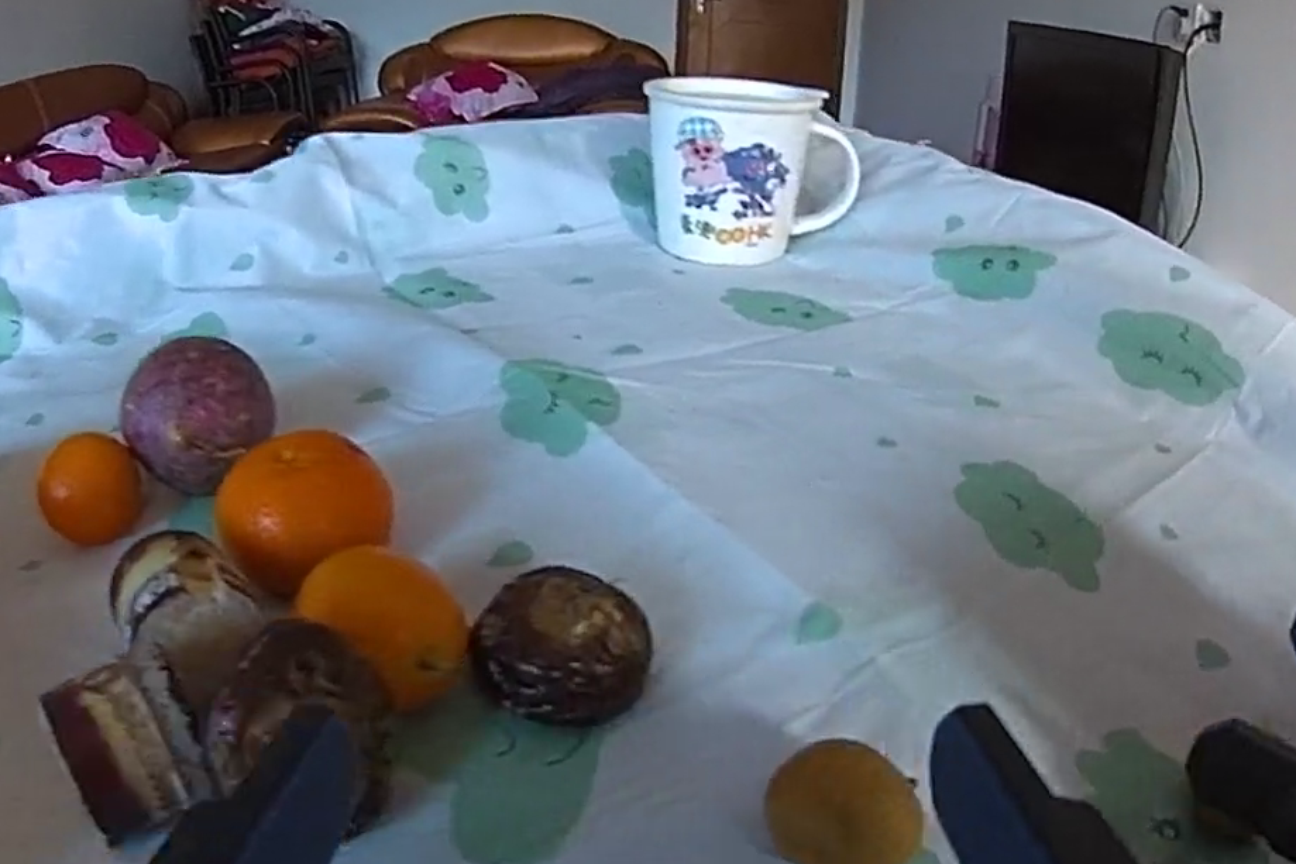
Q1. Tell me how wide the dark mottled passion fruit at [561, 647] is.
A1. 3.8cm

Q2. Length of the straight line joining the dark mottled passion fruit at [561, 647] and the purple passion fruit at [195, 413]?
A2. 13.8cm

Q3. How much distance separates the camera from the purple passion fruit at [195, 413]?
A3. 22.9cm

